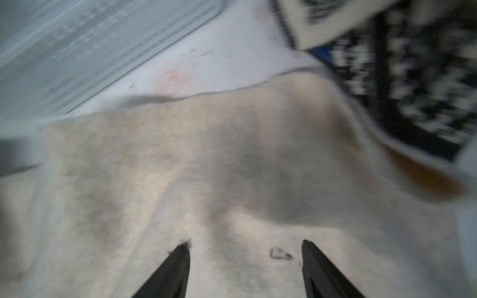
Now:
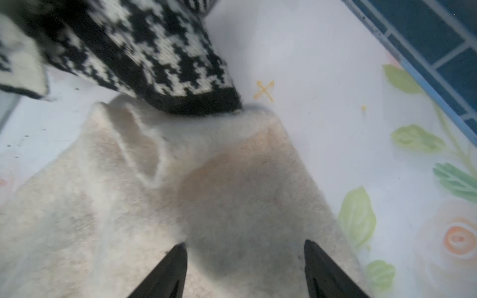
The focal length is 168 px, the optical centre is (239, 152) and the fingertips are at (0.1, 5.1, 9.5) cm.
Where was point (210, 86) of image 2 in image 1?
[460, 139]
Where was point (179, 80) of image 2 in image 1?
[447, 122]
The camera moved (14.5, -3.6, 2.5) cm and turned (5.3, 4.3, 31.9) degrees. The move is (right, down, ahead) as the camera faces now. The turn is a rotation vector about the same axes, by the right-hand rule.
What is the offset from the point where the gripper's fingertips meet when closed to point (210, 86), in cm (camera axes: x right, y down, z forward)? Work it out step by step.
In image 1: (460, 139)
Lens distortion: small
Without the rotation = (460, 139) rotated by (-5.3, -4.3, -31.9) degrees = (392, 55)
Shift in x = 392 − 210 = 182 px
Pixels from centre = 392 − 239 = 153 px
Depth = (focal length × move right − pixels from centre × move ahead) / shift = (168 × 14.5 − 153 × 2.5) / 182 = (2436 − 382.5) / 182 = 2053.5 / 182 = 11.3 cm
Right of the camera ≈ -2.0 cm
Down from the camera ≈ -4.2 cm
Offset = (right, down, depth) − fingertips = (-2.0, -4.2, 11.3) − (0.1, 5.1, 9.5) = (-2.1, -9.3, 1.8) cm
Would closing now pinch that exact spot? no
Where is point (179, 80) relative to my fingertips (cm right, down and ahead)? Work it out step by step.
In image 1: (447, 122)
Lens distortion: small
Without the rotation = (447, 122) rotated by (-5.3, -4.3, -31.9) degrees = (375, 49)
Shift in x = 375 − 179 = 196 px
Pixels from centre = 375 − 239 = 136 px
Depth = (focal length × move right − pixels from centre × move ahead) / shift = (168 × 14.5 − 136 × 2.5) / 196 = (2436 − 340) / 196 = 2096 / 196 = 10.7 cm
Right of the camera ≈ -3.8 cm
Down from the camera ≈ -4.3 cm
Offset = (right, down, depth) − fingertips = (-3.8, -4.3, 10.7) − (0.1, 5.1, 9.5) = (-3.9, -9.4, 1.2) cm
Would closing now pinch that exact spot? no
